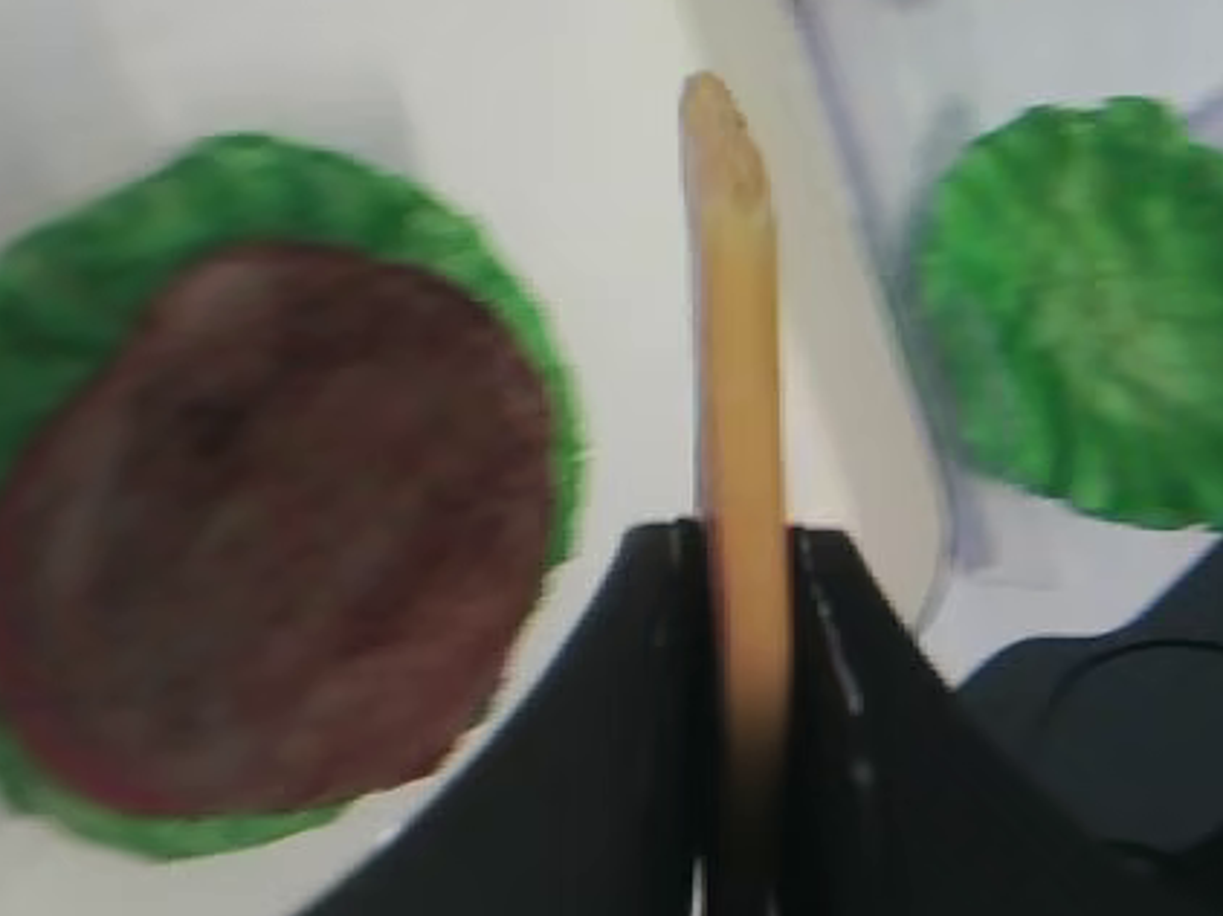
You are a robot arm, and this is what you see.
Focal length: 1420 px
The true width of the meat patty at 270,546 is eight centimetres.
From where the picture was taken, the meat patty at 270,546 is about twenty-two centimetres away.
